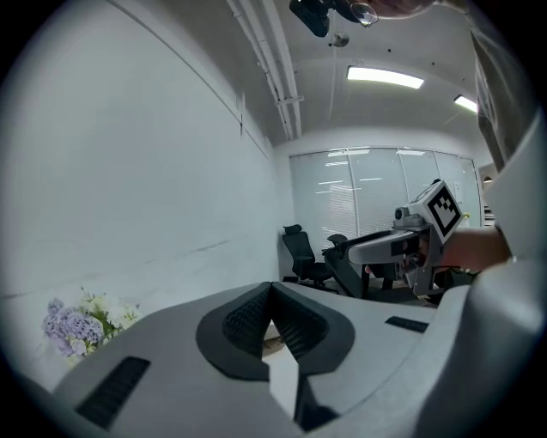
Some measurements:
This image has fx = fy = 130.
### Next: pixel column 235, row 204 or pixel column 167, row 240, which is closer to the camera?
Pixel column 167, row 240.

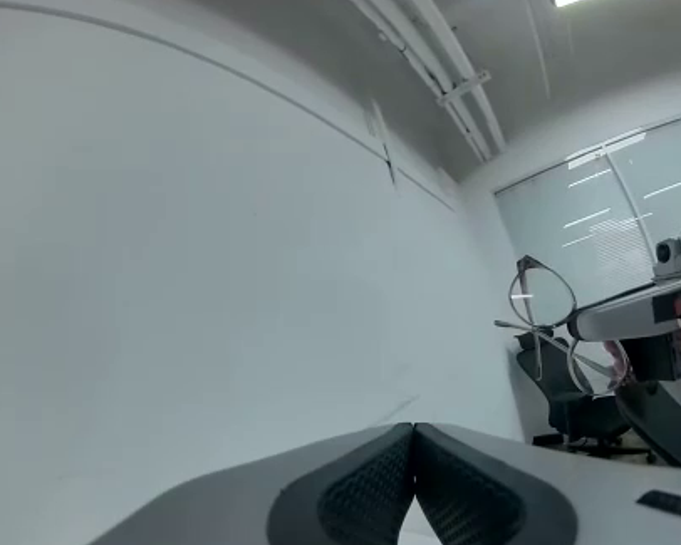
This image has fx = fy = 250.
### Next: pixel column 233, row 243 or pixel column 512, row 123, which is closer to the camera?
Pixel column 233, row 243.

